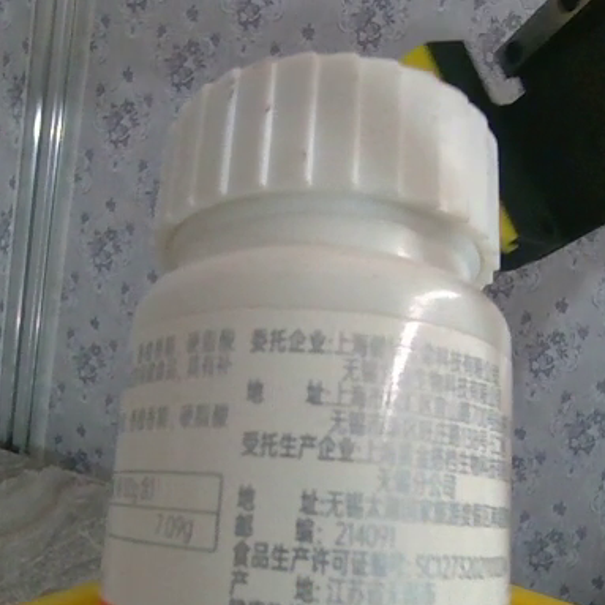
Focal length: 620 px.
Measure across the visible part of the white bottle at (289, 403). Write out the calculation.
Real size ≈ 4.5 cm
Edge pixels: (122, 402), (512, 406)
Apparent size = √((512 - 122)² + (406 - 402)²) = 390 px
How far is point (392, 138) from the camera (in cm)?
6.8
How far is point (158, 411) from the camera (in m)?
0.066
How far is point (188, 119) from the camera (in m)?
0.078
